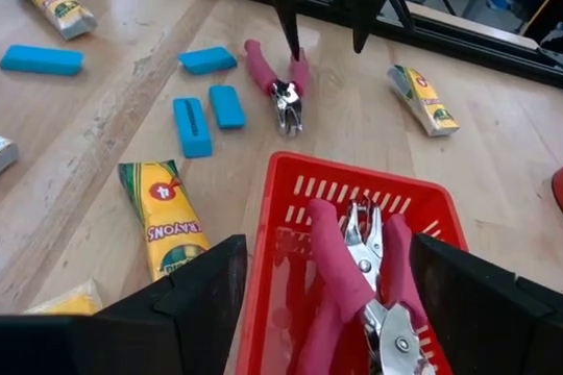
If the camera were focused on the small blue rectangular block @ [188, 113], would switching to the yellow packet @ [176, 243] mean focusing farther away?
No
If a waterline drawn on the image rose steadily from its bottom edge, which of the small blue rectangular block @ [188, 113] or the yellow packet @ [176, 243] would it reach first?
The yellow packet
